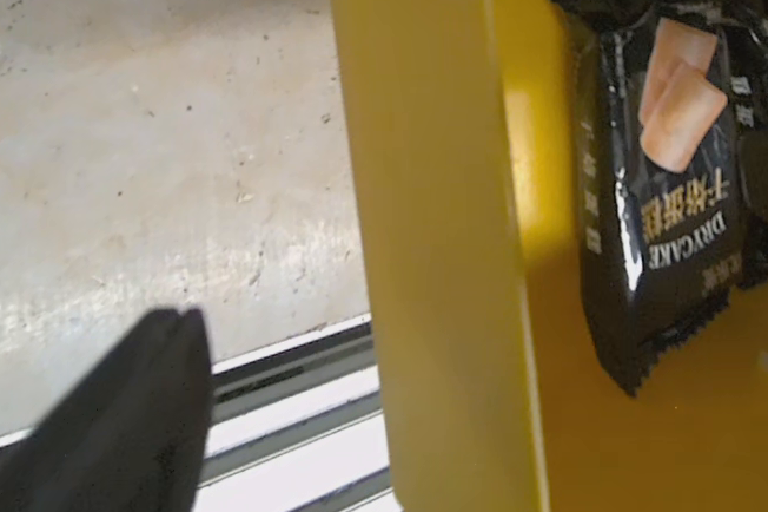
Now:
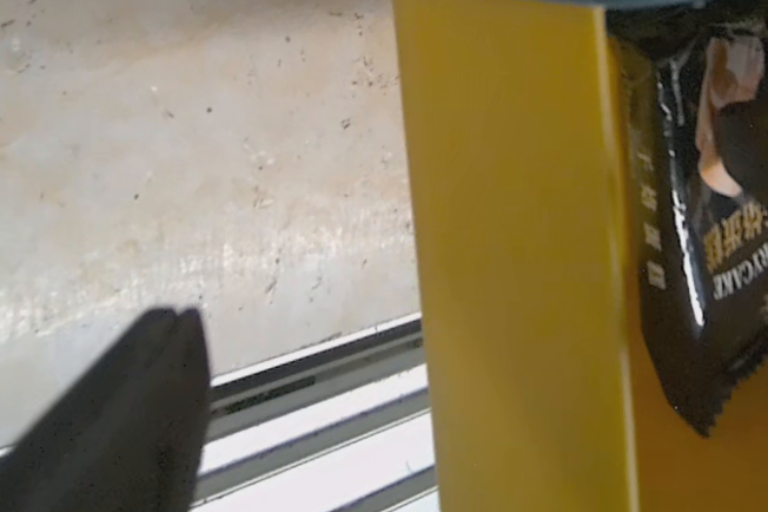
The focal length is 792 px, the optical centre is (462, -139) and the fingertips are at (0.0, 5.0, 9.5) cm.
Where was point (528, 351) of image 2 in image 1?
[459, 316]
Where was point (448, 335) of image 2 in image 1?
[390, 311]
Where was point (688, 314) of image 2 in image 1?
[622, 280]
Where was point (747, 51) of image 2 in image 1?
[701, 33]
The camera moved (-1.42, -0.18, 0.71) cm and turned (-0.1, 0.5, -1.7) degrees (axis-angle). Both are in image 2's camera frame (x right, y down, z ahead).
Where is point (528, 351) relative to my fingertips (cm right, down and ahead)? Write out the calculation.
Same point in image 1: (459, 316)
Lens distortion: small
Corrected for the turn = (459, 316) rotated by (0.1, -0.5, 1.7) degrees = (439, 314)
Shift in x = 439 - 528 = -89 px
Pixels from centre = 439 - 462 = -23 px
Depth = (focal length * move right - pixels from centre * move ahead) / shift = (792 * (-1.42) - (-23) * 0.71) / (-89) = (-1124.64 - (-16.33)) / (-89) = -1108.31 / (-89) = 12.5 cm
Right of the camera: about 1.0 cm
Down from the camera: about 7.3 cm
Offset = (right, down, depth) - fingertips = (1.0, 7.3, 12.5) - (0.0, 5.0, 9.5) = (1.0, 2.3, 3.0) cm
Between the fingers? no
